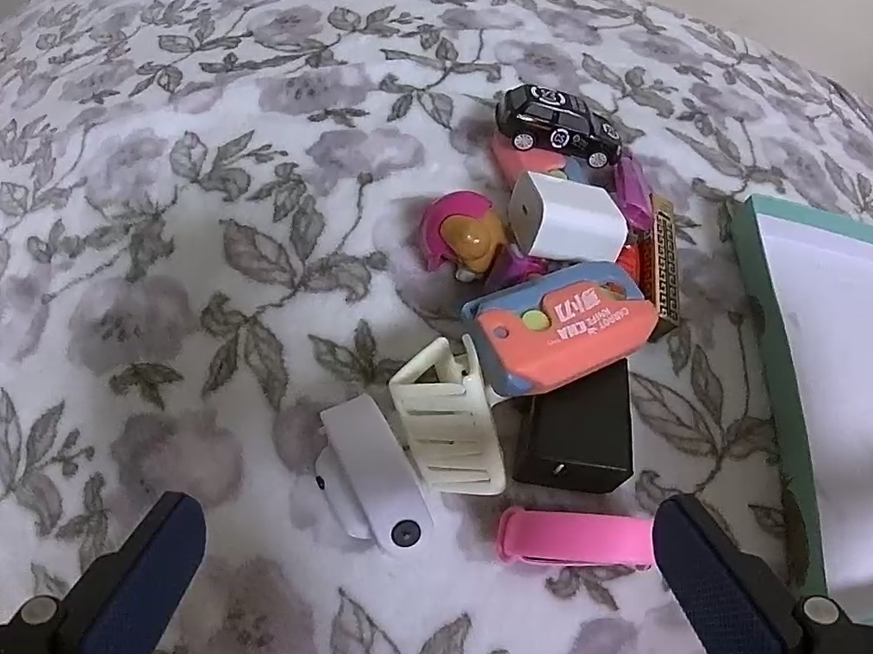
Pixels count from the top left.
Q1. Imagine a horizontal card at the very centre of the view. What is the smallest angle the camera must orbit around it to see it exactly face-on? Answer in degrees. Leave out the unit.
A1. 30

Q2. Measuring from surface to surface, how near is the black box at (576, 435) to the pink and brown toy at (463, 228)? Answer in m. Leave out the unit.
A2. 0.067

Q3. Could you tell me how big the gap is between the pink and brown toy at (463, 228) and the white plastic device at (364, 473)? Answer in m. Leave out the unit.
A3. 0.080

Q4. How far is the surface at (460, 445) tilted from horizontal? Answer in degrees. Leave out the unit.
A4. 51

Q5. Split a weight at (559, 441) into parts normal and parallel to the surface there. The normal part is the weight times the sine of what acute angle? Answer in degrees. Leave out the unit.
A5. 87

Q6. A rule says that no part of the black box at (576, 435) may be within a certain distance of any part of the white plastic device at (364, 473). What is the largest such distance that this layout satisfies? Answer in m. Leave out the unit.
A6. 0.040

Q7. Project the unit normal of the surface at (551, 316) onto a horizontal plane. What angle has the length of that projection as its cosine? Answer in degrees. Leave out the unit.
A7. 84

